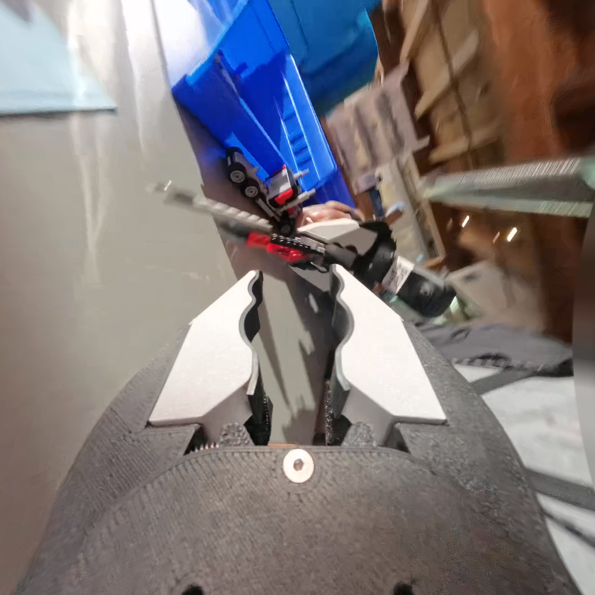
Q1. Say how far the surface at (x=504, y=339) is from the surface at (x=138, y=582). Tell me briefly.
A1. ~41.0 centimetres

Q2. How far does the surface at (x=389, y=273) lie from the point of view of this shot? Answer in a sentence.
A2. Its depth is about 31.4 centimetres.

Q3. i need the depth for the surface at (x=494, y=387)
Answer in a sentence.
A3. The camera is 26.2 centimetres from the surface at (x=494, y=387).

Q4. please estimate depth for the surface at (x=548, y=249)
Tell me briefly.
A4. 323.8 centimetres.

Q5. For this image, determine the depth of the surface at (x=356, y=372). Tell me briefly.
A5. Looks like 7.4 centimetres.

Q6. Camera-to-surface at (x=225, y=165) range? Tell me briefly.
A6. Around 27.6 centimetres.

Q7. Which has more distance from the camera: the surface at (x=138, y=582) or the surface at (x=504, y=339)? Answer in a sentence.
A7. The surface at (x=504, y=339) is farther.

